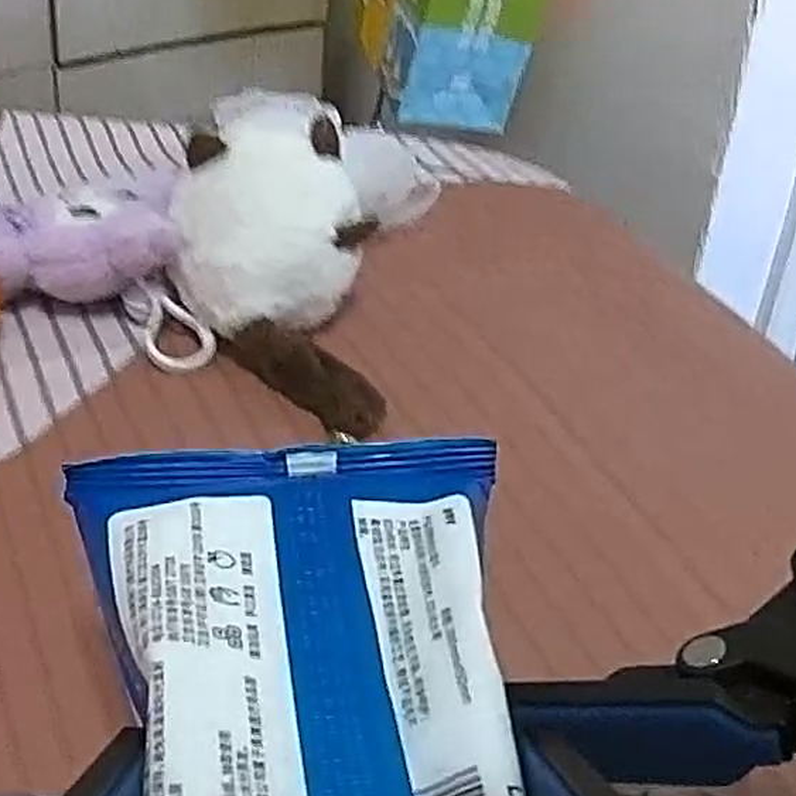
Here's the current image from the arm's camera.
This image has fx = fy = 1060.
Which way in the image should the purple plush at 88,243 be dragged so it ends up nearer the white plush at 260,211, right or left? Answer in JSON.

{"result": "right"}

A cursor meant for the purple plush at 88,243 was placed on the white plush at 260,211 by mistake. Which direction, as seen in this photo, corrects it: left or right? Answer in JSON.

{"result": "left"}

